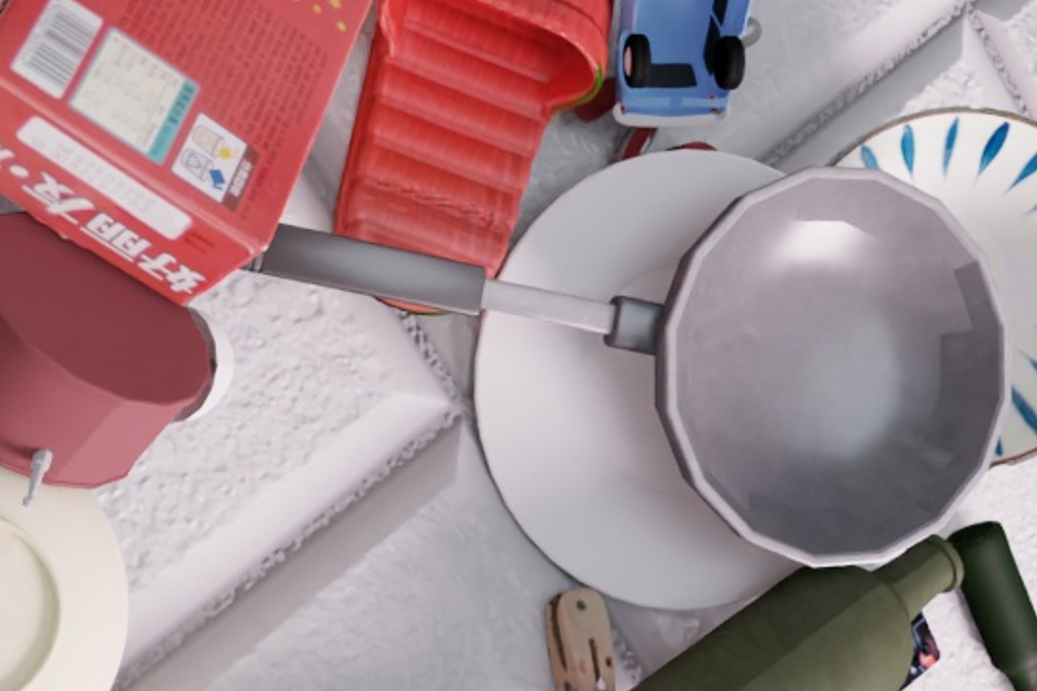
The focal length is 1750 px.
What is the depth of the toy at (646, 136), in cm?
82.9
